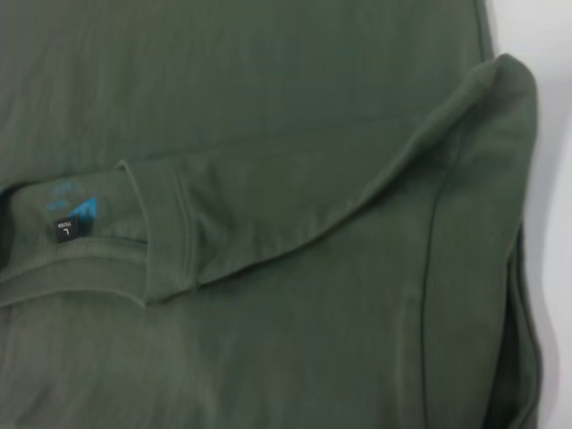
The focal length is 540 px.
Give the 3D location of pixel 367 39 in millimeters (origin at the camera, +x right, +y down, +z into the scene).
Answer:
(39, -90, 277)

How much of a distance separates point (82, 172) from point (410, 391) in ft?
0.79

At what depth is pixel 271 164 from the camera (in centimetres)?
27.8

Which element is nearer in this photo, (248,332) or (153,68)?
(248,332)

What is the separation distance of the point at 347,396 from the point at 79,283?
0.18 metres

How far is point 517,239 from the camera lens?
216 millimetres

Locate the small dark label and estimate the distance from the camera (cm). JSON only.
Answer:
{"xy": [71, 229], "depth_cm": 33.1}

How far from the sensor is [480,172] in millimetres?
223

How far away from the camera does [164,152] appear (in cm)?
31.7

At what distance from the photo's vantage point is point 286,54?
0.30 meters

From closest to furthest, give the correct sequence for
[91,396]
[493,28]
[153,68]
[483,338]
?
[483,338] → [493,28] → [91,396] → [153,68]

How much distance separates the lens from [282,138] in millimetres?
281

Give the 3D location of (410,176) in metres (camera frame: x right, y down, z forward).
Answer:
(0.052, -0.018, 0.236)

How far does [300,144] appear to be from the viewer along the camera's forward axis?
27.4cm

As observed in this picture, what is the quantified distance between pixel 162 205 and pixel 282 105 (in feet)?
0.28

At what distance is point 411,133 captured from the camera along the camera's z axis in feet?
0.80

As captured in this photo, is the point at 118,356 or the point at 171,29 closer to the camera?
the point at 118,356

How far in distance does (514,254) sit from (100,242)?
0.22m
